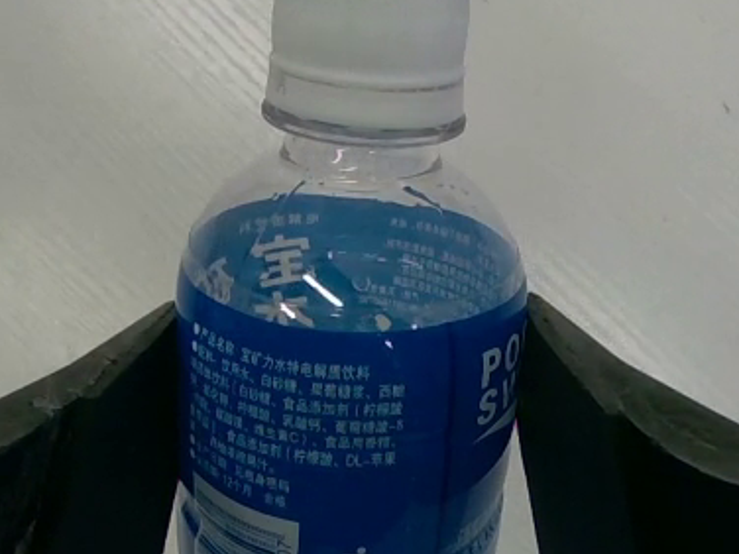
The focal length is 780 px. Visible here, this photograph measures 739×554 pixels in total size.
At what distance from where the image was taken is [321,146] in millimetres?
123

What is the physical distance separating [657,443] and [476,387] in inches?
1.60

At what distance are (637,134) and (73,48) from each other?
0.205 meters

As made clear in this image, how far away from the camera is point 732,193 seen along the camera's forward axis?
0.886 feet

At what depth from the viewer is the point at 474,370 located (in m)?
0.116

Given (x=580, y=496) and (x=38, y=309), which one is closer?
(x=580, y=496)

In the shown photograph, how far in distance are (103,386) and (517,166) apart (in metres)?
0.199

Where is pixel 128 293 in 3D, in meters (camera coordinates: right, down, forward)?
(-0.085, 0.006, 0.276)

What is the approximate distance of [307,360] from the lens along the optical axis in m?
0.108

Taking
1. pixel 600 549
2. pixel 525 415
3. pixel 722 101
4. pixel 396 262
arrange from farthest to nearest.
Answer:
pixel 722 101 → pixel 525 415 → pixel 396 262 → pixel 600 549

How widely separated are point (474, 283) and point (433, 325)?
0.012m

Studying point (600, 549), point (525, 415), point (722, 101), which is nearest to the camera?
point (600, 549)

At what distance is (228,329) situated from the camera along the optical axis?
0.369 feet

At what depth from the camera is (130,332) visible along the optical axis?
0.124 m

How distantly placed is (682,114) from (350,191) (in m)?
0.194

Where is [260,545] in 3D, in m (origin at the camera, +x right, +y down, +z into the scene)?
(-0.016, 0.040, 0.120)

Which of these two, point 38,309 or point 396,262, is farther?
point 38,309

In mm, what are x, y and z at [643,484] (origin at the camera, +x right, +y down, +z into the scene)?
(26, 20, 75)

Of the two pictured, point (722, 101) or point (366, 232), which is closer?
point (366, 232)

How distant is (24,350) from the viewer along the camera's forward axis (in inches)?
10.94

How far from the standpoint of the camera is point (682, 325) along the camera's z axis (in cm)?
27.1

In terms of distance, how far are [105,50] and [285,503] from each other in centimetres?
21.4

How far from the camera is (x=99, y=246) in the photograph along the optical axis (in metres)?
0.276
